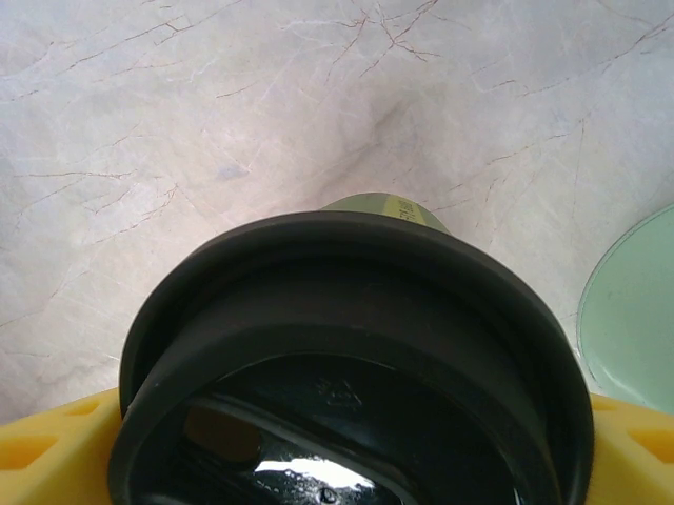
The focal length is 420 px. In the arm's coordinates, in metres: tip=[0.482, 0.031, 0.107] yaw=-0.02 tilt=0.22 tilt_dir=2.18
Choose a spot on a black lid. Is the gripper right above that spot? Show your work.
Black lid: pixel (358, 347)
Going straight down, the gripper lands at: (338, 409)
Offset right in the image: about 0.007 m
Offset up in the image: about 0.033 m
Image right, in the arm's axes = (cos(yaw), sin(yaw)) = (cos(-0.02), sin(-0.02)) = (1.000, -0.020)
Image up, in the arm's axes = (-sin(yaw), cos(yaw)) = (0.020, 1.000)
Move = offset right * image right + offset up * image up = 0.007 * (1.000, -0.020) + 0.033 * (0.020, 1.000) = (0.008, 0.033) m
Target = tip + move = (0.482, 0.031) + (0.008, 0.033) = (0.490, 0.064) m
Distance to move = sqrt(0.008^2 + 0.033^2) = 0.034 m
Lined up (within 0.02 m)? 0.034 >= 0.02, so no
